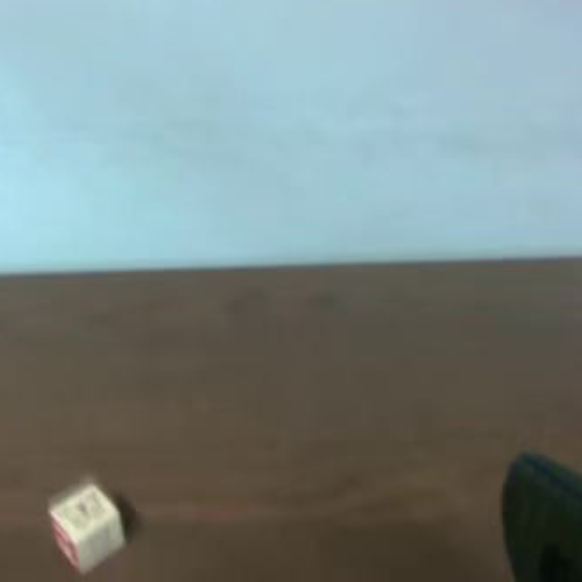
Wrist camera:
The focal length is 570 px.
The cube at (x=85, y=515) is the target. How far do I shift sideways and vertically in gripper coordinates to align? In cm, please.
7.5 cm left, 18.0 cm down.
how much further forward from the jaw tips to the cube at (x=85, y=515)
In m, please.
0.170 m.
